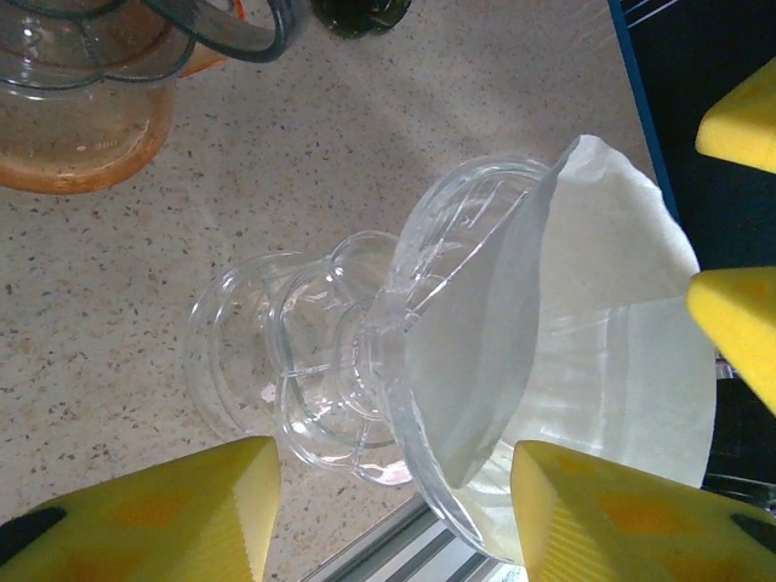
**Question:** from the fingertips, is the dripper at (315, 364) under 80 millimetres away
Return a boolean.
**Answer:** false

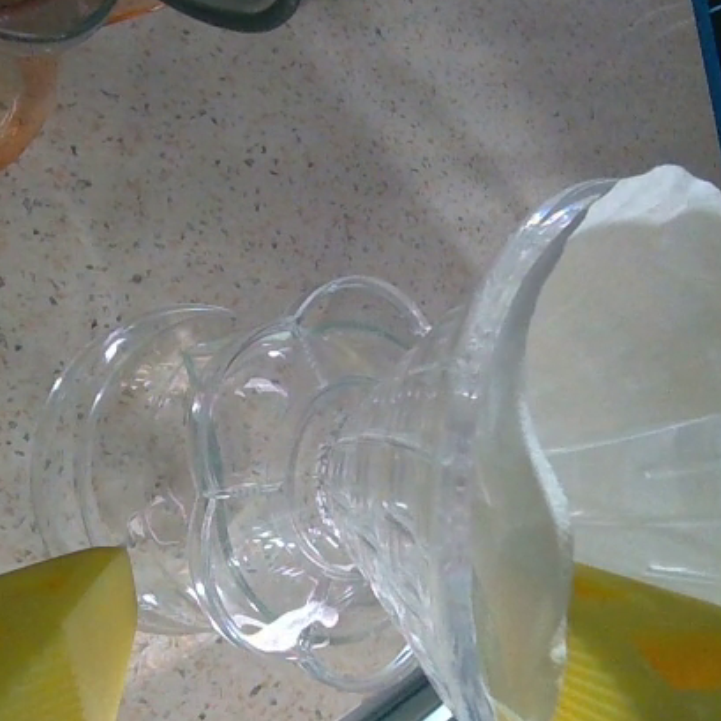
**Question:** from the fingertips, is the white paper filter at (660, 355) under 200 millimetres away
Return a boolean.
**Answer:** true

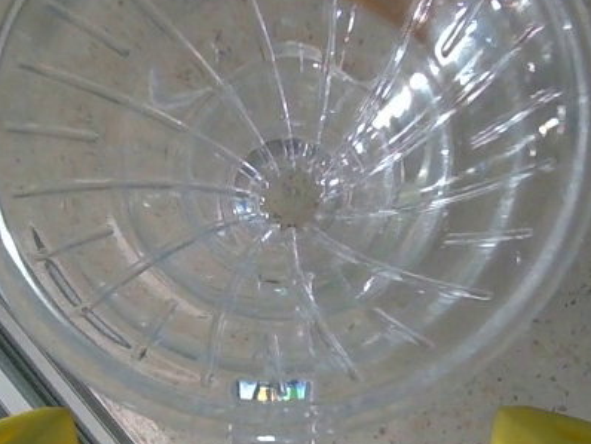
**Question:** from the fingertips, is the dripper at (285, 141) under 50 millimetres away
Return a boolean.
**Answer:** false

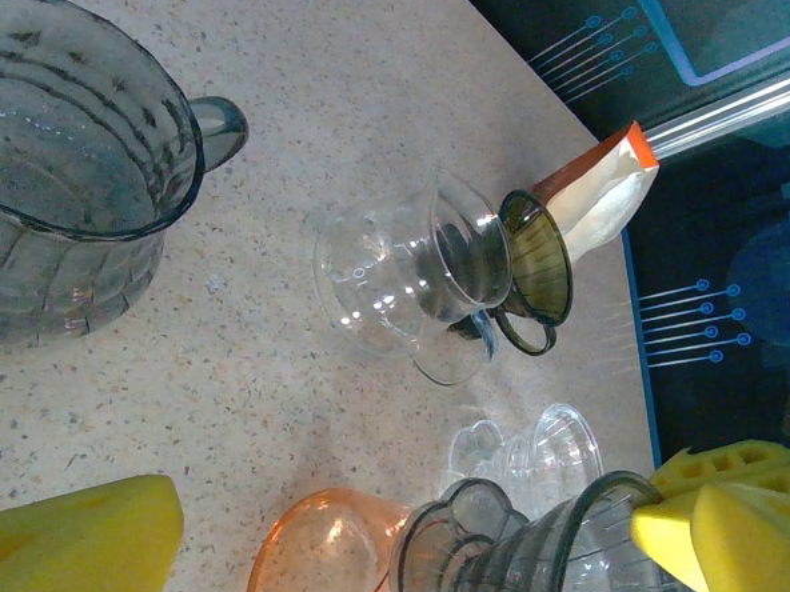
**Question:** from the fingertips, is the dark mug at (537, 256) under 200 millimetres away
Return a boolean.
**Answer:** false

